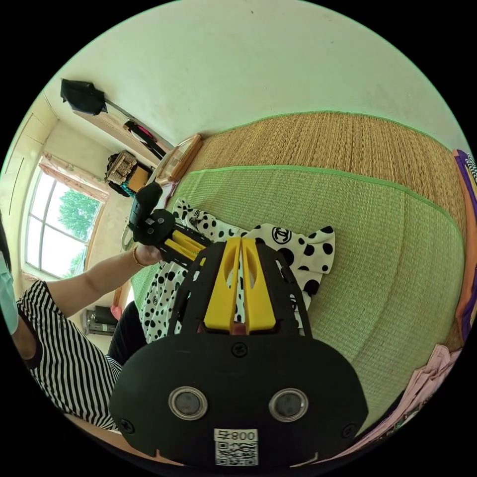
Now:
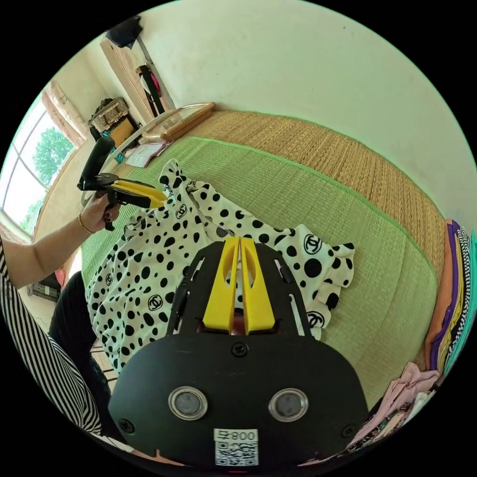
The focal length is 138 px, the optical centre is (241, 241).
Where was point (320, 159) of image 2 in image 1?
[293, 151]
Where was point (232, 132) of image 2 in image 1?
[219, 156]
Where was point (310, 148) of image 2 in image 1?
[283, 144]
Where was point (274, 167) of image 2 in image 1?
[253, 177]
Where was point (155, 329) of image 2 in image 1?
hidden
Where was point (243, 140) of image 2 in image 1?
[228, 161]
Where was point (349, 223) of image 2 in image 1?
[328, 204]
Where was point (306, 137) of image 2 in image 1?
[278, 133]
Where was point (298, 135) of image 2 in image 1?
[271, 135]
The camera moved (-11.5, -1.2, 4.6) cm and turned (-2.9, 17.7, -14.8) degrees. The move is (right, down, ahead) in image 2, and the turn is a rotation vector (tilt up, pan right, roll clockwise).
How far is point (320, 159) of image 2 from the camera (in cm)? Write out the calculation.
In image 1: (293, 151)
Lens distortion: too large to triangulate
Estimated depth ≈ 30.4 cm
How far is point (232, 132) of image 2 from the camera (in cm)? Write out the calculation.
In image 1: (219, 156)
Lens distortion: too large to triangulate
Estimated depth ≈ 43.4 cm
